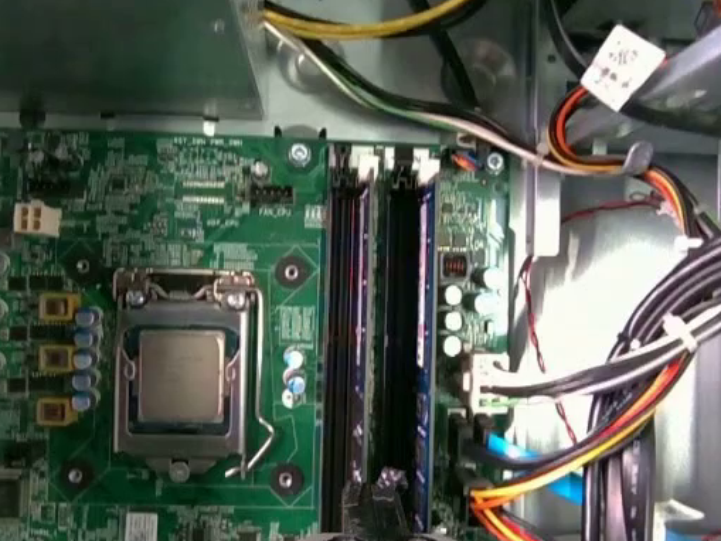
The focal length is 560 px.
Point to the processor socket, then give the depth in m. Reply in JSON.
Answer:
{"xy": [182, 391], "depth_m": 0.193}

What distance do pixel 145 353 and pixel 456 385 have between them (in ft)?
0.364

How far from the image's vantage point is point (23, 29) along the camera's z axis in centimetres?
14.2

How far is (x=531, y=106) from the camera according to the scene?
22.4 cm

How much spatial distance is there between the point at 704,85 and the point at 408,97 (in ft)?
0.356

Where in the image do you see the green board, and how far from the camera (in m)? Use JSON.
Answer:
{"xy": [27, 221], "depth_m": 0.190}

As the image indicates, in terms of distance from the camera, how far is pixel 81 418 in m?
0.195

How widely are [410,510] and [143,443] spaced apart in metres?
0.097

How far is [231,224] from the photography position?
0.668 feet

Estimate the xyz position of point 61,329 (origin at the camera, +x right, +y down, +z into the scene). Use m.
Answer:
(-0.107, 0.021, 0.194)

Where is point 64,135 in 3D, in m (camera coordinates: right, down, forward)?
(-0.108, -0.049, 0.200)

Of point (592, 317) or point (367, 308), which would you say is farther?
point (592, 317)

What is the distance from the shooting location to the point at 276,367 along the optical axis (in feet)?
0.663

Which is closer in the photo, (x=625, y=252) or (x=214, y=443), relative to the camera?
(x=214, y=443)

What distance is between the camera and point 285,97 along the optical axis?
0.218 meters

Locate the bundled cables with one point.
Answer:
(622, 435)

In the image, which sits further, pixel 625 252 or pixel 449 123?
pixel 625 252

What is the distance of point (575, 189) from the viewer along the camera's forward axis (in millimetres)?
230

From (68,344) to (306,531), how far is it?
0.109 m

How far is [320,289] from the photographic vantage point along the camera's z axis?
205 mm
